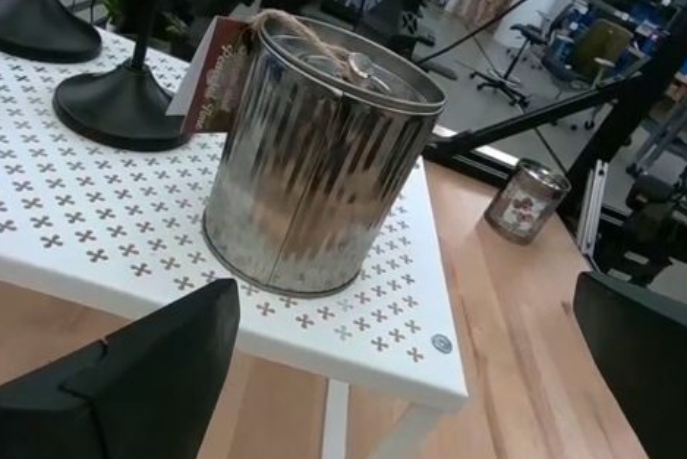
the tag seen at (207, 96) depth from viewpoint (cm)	19
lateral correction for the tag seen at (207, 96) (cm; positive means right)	-7
